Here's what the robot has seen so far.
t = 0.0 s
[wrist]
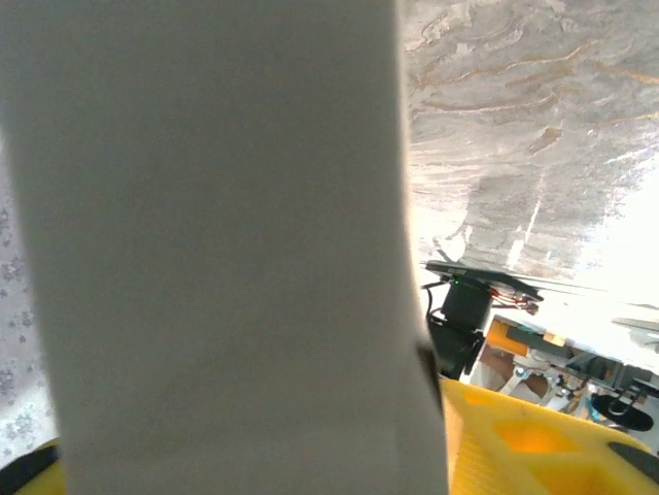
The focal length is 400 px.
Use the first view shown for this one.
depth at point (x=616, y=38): 98 mm
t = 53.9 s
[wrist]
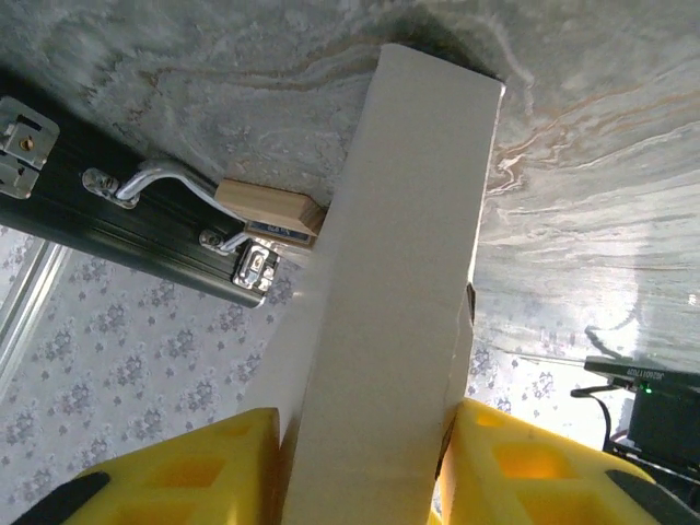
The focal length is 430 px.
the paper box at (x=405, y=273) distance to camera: 81 mm
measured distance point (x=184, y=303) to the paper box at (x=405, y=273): 659 mm
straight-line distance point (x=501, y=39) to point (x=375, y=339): 62 mm
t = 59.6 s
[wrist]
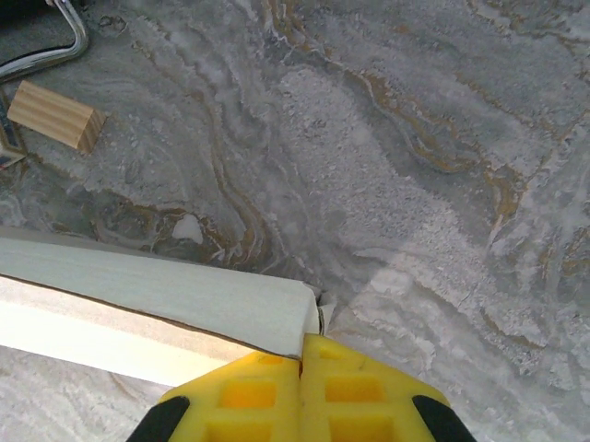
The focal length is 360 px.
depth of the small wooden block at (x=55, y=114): 241 mm
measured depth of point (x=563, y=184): 211 mm
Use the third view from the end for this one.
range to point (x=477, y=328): 543 mm
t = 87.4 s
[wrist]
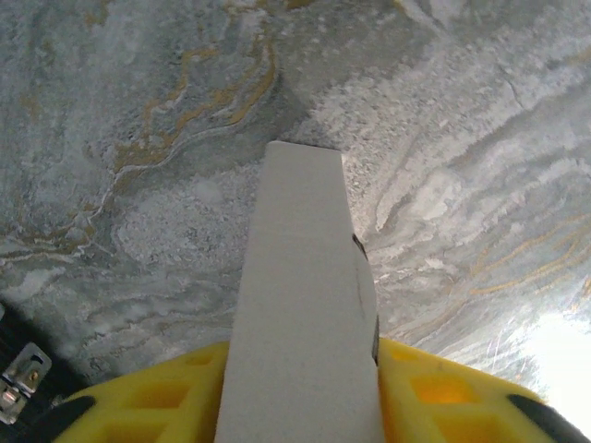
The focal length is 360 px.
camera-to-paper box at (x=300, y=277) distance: 87 mm
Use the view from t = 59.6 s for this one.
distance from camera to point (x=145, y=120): 248 mm
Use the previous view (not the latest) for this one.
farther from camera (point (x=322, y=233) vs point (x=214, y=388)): point (x=322, y=233)
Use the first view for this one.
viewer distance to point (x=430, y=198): 295 mm
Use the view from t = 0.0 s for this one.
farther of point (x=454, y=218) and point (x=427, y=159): point (x=454, y=218)
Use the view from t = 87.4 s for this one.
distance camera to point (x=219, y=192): 153 mm
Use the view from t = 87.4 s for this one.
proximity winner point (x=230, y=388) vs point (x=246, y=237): point (x=230, y=388)
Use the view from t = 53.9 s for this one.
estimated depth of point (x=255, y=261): 371 mm
